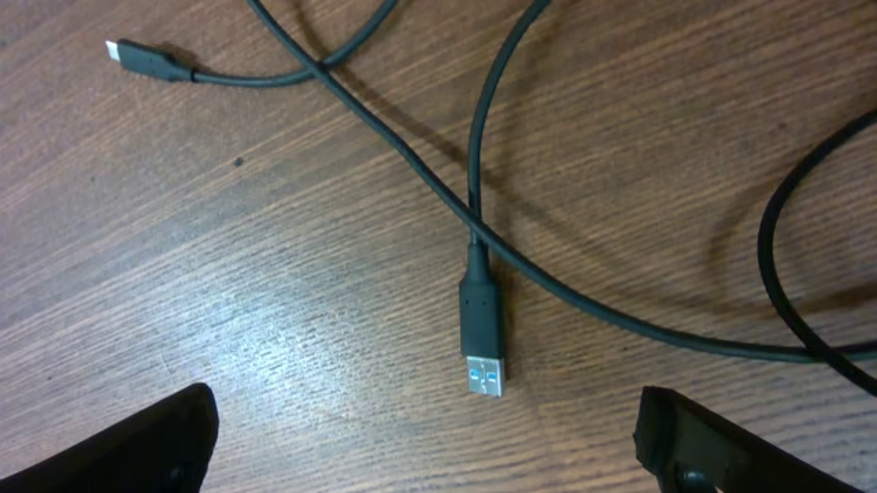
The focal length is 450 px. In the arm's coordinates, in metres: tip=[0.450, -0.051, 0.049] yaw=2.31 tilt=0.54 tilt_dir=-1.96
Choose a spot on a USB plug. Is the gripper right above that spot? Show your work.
USB plug: pixel (483, 344)
Spot straight below the gripper: (473, 360)
Error right in the image ≈ 0.004 m
Error up in the image ≈ 0.006 m
Image right, in the arm's axes = (cos(yaw), sin(yaw)) = (cos(2.31), sin(2.31)) = (-0.674, 0.739)
Image up, in the arm's axes = (-sin(yaw), cos(yaw)) = (-0.739, -0.674)
Move = error right × image right + error up × image up = 0.004 × (-0.674, 0.739) + 0.006 × (-0.739, -0.674) = (-0.007, -0.001) m
New position = tip + move = (0.450, -0.051) + (-0.007, -0.001) = (0.443, -0.052) m
Length of the move = √((-0.007)² + (-0.001)²) = 0.007 m
Lined up (within 0.02 m)? 0.007 < 0.02, so yes
